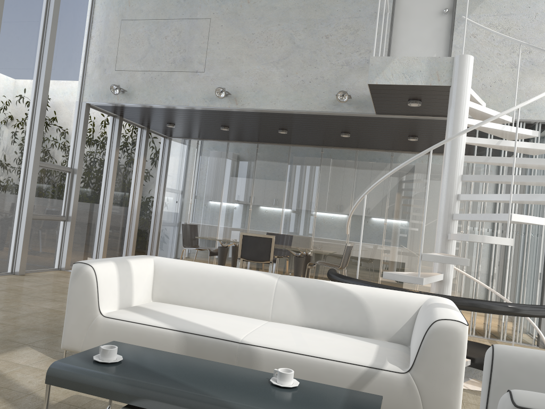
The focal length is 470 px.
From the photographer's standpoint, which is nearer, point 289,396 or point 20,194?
point 289,396

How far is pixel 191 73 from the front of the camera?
23.1ft

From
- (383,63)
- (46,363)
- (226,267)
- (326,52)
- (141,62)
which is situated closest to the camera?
(46,363)

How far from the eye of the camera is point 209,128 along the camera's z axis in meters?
8.62

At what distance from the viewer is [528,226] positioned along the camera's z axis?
224 inches

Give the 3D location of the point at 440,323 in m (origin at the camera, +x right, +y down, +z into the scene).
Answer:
(0.93, 0.65, 2.59)

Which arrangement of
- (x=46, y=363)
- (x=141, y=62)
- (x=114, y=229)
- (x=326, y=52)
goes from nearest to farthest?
(x=46, y=363) < (x=326, y=52) < (x=141, y=62) < (x=114, y=229)

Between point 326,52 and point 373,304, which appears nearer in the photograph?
point 373,304

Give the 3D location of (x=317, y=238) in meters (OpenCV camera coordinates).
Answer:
(0.87, 0.66, 9.11)

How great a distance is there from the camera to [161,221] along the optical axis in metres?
10.1

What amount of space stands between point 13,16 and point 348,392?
644cm

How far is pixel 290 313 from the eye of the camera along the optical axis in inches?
139

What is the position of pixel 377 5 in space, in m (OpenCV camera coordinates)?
(1.41, -2.68, 6.34)

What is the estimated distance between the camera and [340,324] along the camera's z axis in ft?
11.2

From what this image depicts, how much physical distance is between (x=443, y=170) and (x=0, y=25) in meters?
5.58

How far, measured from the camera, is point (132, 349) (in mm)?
2420

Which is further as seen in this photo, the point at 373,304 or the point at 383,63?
the point at 383,63

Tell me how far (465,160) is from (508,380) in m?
3.22

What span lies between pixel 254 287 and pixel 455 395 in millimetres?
1622

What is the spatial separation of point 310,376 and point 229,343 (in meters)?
0.54

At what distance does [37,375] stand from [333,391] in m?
1.96

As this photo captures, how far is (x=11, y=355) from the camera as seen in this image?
3277 mm

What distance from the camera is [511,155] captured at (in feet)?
19.7
